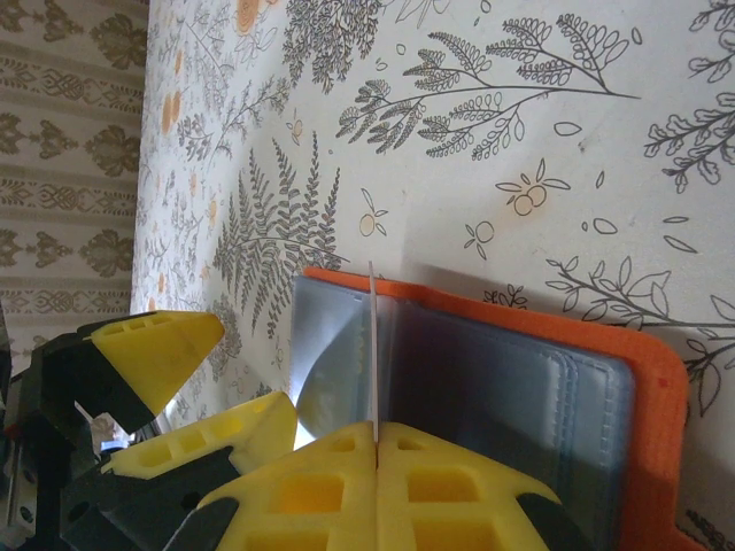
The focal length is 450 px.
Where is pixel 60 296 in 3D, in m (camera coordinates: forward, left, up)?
(0.602, 0.421, -0.029)

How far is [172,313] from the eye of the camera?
249mm

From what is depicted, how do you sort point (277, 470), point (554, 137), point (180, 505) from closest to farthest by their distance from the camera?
point (277, 470) → point (554, 137) → point (180, 505)

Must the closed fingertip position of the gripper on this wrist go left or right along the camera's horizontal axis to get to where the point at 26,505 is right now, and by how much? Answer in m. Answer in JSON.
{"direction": "left", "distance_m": 0.114}

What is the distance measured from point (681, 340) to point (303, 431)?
0.453 ft

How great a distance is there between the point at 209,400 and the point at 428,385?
0.227 metres

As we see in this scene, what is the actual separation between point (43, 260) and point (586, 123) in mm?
682

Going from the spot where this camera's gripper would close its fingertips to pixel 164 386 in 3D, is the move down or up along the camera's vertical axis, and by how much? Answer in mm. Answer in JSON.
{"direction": "down", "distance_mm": 26}

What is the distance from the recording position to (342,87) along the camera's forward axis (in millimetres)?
173

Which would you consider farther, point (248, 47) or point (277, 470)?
point (248, 47)

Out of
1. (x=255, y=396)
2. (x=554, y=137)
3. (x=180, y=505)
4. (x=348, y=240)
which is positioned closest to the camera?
(x=554, y=137)

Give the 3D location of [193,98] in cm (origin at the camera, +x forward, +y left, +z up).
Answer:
(35.2, 14.0, 14.0)

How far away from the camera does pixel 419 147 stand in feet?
0.446

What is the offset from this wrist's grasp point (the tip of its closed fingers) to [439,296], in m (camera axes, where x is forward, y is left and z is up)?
(0.026, -0.017, 0.030)

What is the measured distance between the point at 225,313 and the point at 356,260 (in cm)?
14.5

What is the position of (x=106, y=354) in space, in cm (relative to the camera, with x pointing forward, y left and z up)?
(22.6, 13.4, -4.0)

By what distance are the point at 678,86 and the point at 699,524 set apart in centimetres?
7.7

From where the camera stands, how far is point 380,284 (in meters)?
0.137

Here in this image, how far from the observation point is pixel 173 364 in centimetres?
24.6

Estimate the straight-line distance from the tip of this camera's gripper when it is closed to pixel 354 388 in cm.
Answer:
4.6

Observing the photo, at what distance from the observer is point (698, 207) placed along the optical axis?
0.077 metres

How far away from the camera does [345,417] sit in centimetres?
14.4

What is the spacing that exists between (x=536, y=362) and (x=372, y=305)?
4.9 cm

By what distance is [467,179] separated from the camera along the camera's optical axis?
12.0cm

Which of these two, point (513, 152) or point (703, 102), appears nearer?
point (703, 102)

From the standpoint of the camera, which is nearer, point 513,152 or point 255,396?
point 513,152

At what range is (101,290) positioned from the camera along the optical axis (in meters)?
0.630
